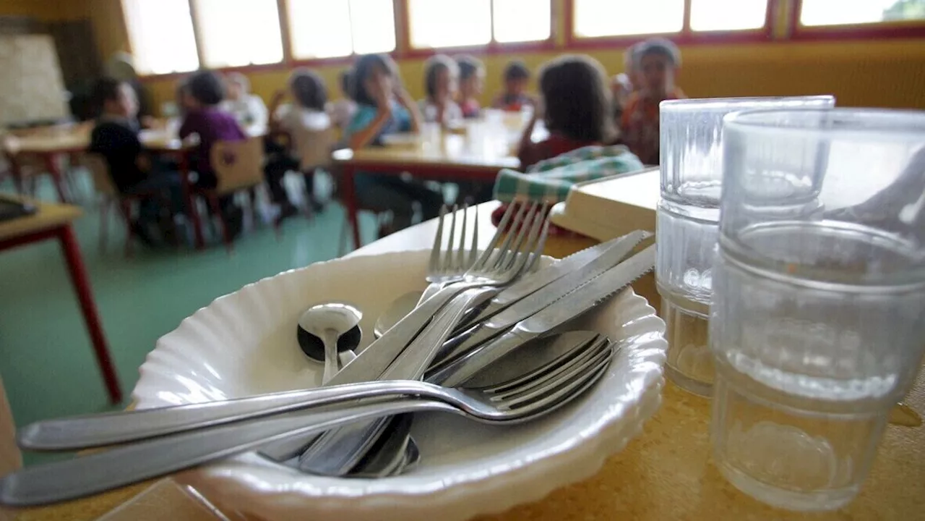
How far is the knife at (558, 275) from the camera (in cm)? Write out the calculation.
Edge pixels: (463, 316), (650, 235)
True span across the view ≈ 15.3 cm
Span in the image = √((650 - 463)² + (316 - 235)²) = 204 px
Focal length ≈ 560 px
Depth = focal length · true span / span in the image = 560 · 15.3 / 204 = 42.0 cm
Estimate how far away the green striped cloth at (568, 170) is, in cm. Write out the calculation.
Edge pixels: (492, 196), (637, 156)
True span across the view ≈ 20.9 cm
Span in the image = √((637 - 492)² + (196 - 156)²) = 150 px
Depth = focal length · true span / span in the image = 560 · 20.9 / 150 = 78.0 cm
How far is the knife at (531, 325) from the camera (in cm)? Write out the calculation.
Edge pixels: (440, 383), (655, 256)
True span across the view ≈ 16.1 cm
Span in the image = √((655 - 440)² + (383 - 256)²) = 250 px
Depth = focal length · true span / span in the image = 560 · 16.1 / 250 = 36.1 cm
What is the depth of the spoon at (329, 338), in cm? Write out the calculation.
Edge pixels: (326, 303), (326, 382)
True span across the view ≈ 5.8 cm
Span in the image = 382 - 303 = 79 px
Depth = focal length · true span / span in the image = 560 · 5.8 / 79 = 41.1 cm
